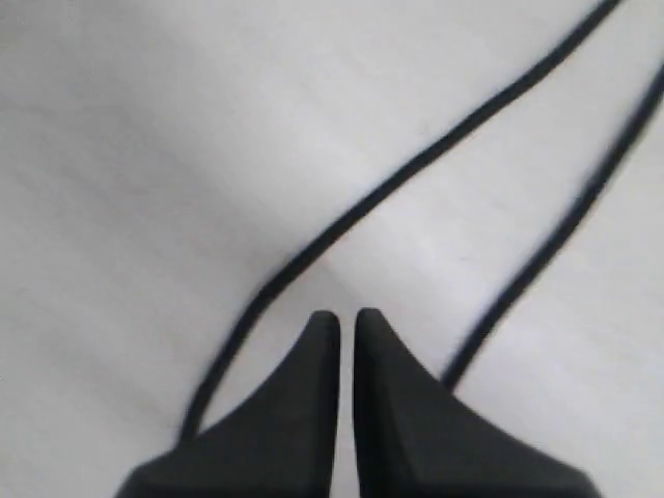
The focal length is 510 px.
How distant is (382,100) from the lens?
0.213 metres

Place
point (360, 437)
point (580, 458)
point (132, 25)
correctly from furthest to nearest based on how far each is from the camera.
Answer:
point (580, 458) → point (132, 25) → point (360, 437)

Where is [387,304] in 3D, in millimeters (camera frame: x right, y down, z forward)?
(24, 32, 217)

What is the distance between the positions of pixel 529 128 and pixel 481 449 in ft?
0.596

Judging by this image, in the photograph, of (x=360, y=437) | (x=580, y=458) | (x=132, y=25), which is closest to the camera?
(x=360, y=437)

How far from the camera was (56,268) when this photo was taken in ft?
0.681

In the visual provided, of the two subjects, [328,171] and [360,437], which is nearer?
[360,437]

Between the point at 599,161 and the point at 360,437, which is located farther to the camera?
the point at 599,161

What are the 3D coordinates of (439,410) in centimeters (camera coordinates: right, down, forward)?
(1.6, 2.6, 7.4)

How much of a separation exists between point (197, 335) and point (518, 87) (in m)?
0.168

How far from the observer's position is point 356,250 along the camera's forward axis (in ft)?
0.706

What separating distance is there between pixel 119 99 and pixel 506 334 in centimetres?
18.8

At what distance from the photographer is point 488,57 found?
0.703ft

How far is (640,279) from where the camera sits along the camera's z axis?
223 millimetres

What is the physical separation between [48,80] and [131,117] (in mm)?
34

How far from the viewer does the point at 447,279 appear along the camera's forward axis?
218 mm

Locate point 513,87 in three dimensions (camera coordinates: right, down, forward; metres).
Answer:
(0.075, -0.058, 0.213)

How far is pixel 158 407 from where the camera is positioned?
21.3 cm

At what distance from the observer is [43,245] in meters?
0.207

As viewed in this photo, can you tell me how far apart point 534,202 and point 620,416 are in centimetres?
10.2

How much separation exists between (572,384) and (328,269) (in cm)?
11.7

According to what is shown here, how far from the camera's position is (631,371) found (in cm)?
22.5
